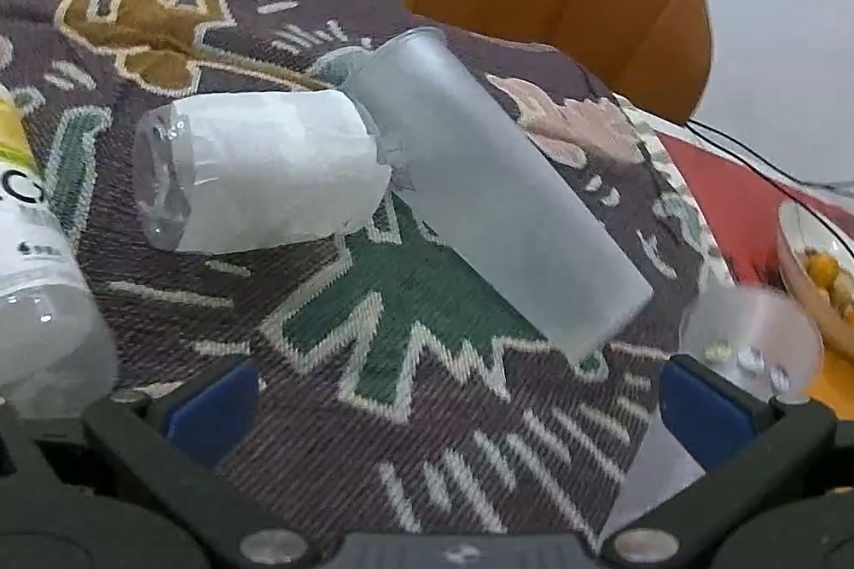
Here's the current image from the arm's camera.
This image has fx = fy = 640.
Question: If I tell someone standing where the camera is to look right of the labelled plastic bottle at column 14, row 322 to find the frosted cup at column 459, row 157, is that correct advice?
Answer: yes

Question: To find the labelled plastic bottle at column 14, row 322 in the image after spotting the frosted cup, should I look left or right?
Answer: left

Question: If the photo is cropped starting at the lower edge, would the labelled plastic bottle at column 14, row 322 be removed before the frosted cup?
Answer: yes

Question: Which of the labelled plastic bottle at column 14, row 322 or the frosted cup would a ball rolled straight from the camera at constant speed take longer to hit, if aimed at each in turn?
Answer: the frosted cup

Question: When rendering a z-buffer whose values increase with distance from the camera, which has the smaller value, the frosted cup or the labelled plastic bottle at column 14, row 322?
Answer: the labelled plastic bottle

